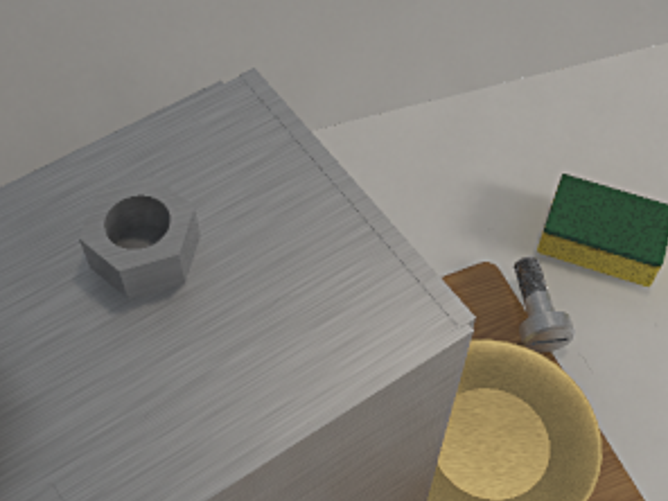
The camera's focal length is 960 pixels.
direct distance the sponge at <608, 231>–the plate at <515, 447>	0.182 m
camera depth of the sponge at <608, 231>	0.725 m
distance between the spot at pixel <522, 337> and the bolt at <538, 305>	0.026 m
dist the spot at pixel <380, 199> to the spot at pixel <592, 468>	0.269 m
